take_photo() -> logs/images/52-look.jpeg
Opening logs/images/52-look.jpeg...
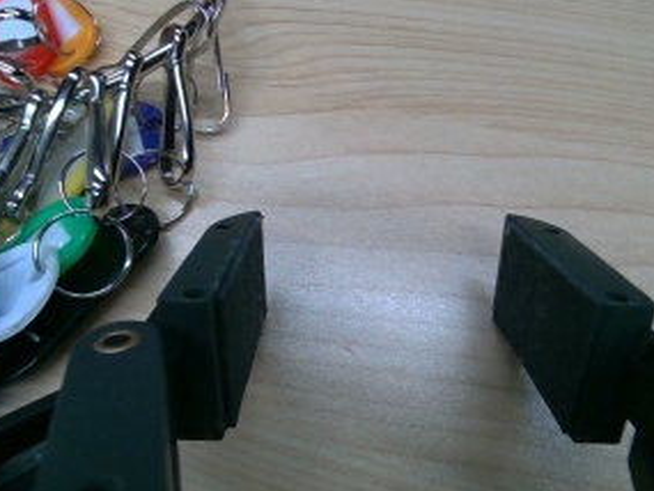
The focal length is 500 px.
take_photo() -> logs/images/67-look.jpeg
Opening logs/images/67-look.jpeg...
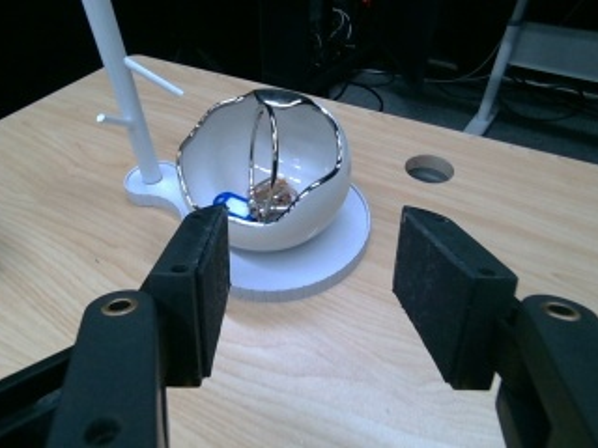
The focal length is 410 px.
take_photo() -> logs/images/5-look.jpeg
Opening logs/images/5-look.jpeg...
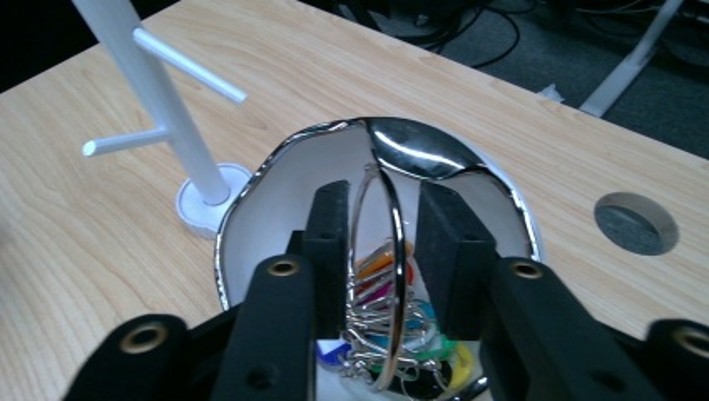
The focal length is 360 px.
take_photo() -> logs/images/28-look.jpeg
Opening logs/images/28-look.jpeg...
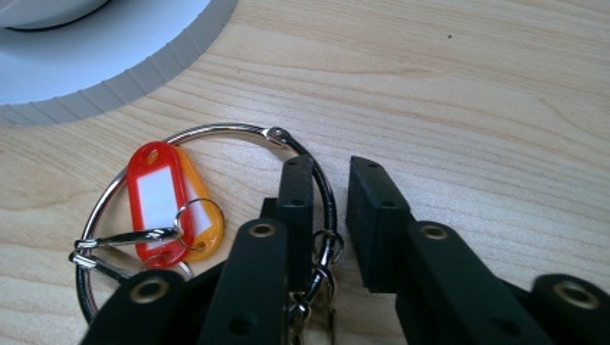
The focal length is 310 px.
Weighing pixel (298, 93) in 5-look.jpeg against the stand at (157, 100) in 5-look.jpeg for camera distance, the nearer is the stand at (157, 100) in 5-look.jpeg.
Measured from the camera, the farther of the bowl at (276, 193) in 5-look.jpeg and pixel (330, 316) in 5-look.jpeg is the bowl at (276, 193) in 5-look.jpeg.
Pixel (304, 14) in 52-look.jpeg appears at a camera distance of 157 mm.
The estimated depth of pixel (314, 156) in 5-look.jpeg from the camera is 172 mm.
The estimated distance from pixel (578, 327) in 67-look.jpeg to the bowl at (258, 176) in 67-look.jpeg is 317 mm.
